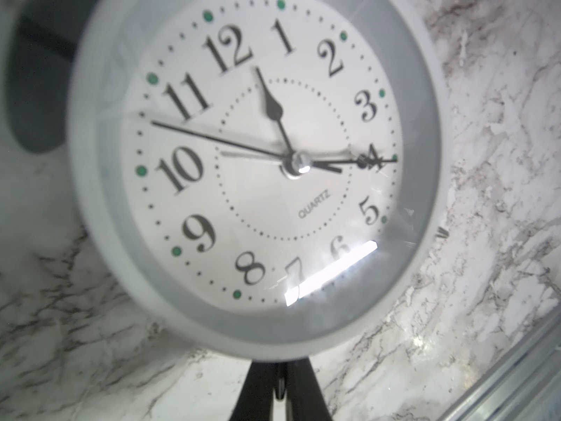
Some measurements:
1. which one is more distant point [335, 216] or point [449, 19]
Point [449, 19].
2. I'd like to know which is nearer the camera: point [262, 105] or point [143, 367].
Point [262, 105].
3. Distance of point [83, 255] from the lens?
3.4 in.
4. Where along the depth axis is point [270, 104], counting from the camera?
3.0 in.
5. Could you check if point [41, 87] is closer to the camera than 7 in? Reply YES or NO.
YES.
